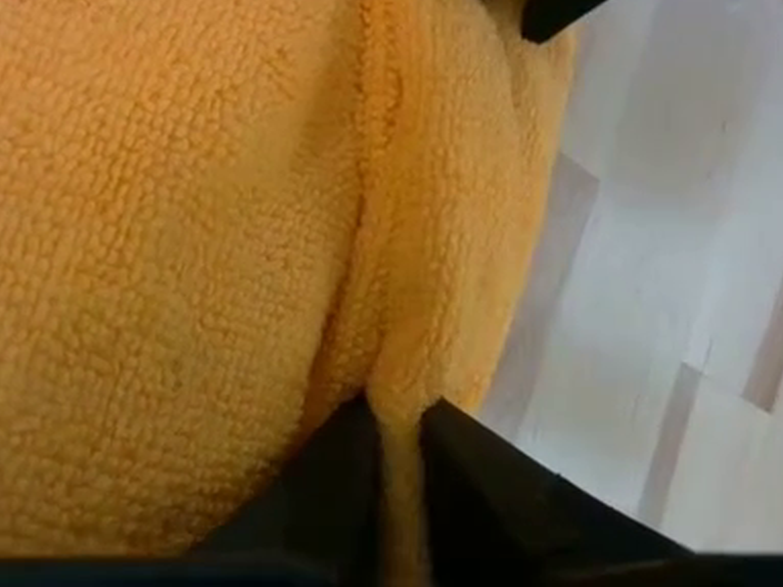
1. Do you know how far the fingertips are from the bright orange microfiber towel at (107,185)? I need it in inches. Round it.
approximately 2 inches
